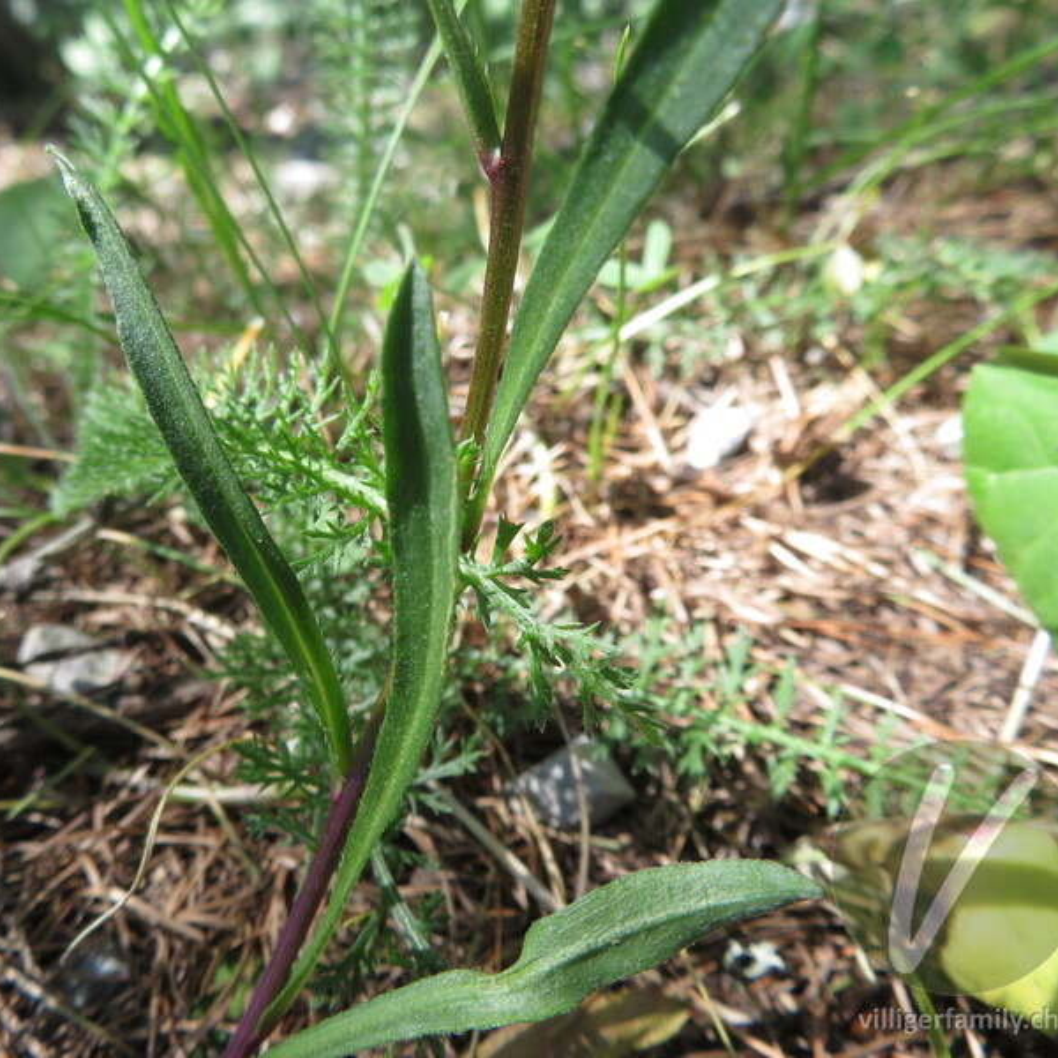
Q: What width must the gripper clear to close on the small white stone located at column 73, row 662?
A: About 1.0 cm.
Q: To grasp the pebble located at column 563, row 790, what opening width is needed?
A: About 1.2 cm.
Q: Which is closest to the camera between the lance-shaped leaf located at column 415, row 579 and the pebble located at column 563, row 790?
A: The lance-shaped leaf.
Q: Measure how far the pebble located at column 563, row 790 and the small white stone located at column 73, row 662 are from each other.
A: About 8.1 cm.
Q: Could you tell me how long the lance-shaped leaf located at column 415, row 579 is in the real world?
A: About 7.2 cm.
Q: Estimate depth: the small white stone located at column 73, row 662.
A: About 16.8 cm.
